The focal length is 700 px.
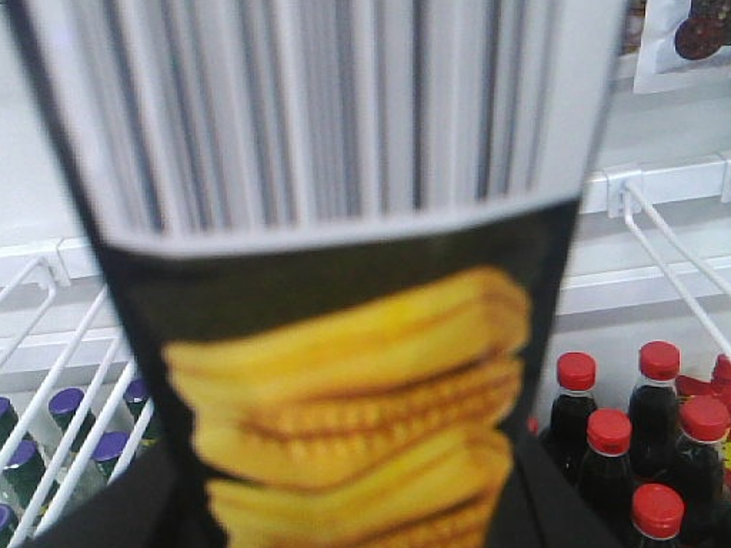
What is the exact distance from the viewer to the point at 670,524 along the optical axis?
1.489 ft

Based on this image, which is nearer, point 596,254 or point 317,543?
point 317,543

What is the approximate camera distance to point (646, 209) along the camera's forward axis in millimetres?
538

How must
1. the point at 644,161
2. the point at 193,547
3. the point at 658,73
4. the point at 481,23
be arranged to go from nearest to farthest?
the point at 481,23, the point at 193,547, the point at 658,73, the point at 644,161

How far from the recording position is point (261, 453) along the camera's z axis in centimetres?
6.2

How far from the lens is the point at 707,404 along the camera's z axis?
0.521m

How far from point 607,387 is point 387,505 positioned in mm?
653

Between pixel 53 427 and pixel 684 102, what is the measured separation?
1.925 feet

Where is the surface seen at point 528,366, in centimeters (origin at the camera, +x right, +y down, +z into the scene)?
(1.6, 0.9, 6.9)

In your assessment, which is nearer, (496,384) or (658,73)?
(496,384)

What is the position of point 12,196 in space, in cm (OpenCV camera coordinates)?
(-27.3, -6.0, 54.4)

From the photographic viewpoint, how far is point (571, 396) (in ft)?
1.936

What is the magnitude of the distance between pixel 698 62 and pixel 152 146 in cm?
43.8

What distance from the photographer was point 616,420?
1.714 ft

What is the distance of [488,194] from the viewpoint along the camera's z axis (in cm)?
5.5

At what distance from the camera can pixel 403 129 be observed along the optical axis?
53 mm

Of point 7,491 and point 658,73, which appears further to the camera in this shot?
point 7,491

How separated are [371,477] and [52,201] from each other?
548mm

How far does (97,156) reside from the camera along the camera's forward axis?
5.3cm

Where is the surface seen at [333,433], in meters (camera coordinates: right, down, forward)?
(-0.003, 0.014, 0.060)

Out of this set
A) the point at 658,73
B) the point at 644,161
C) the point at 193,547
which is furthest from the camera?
the point at 644,161
